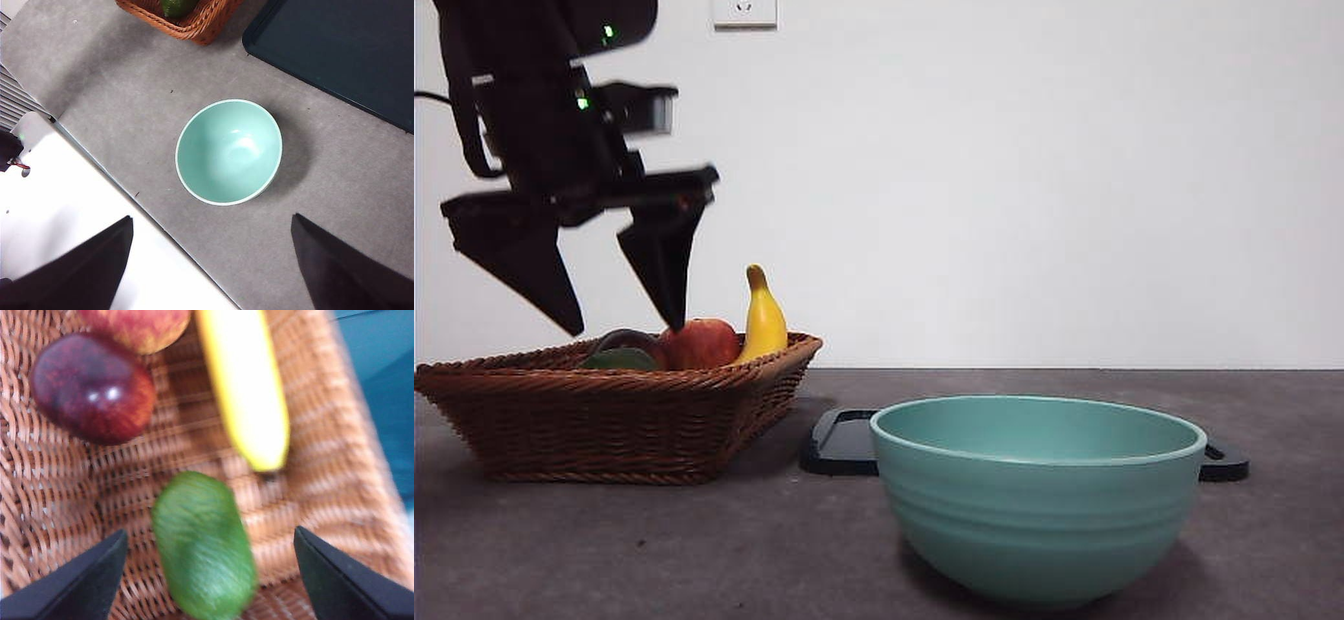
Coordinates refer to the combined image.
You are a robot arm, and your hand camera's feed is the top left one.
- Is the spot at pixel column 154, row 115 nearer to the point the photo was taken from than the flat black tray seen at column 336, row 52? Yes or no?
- no
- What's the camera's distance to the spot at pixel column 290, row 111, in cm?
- about 36.0 cm
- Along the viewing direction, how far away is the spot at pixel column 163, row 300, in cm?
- about 34.3 cm
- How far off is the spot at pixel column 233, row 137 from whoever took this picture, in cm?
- about 36.6 cm
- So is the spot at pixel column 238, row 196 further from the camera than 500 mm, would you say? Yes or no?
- no
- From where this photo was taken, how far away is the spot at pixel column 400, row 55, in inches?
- about 12.9 in
